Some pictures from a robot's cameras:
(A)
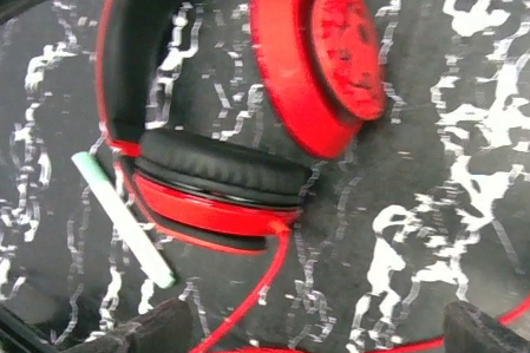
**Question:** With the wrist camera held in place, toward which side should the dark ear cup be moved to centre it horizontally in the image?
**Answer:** right

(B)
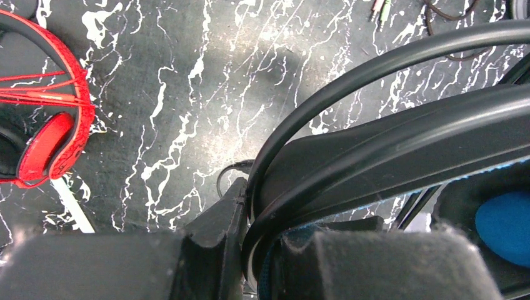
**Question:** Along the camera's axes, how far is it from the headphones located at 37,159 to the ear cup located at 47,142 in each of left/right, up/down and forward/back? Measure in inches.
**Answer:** right 0.3, up 0.7 and forward 0.1

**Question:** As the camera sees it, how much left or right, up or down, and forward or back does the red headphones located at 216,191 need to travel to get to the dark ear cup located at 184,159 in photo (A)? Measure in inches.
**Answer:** left 0.6, up 0.6 and back 0.1

